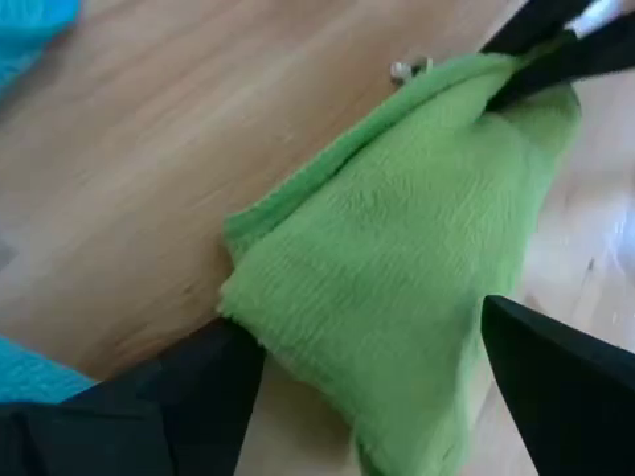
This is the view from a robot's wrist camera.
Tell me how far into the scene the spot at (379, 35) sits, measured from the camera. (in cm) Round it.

14

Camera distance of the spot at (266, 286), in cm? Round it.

10

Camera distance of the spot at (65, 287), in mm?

84

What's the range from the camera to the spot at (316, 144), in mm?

123

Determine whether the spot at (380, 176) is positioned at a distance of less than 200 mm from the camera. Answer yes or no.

yes

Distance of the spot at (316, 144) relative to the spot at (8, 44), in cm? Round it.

7

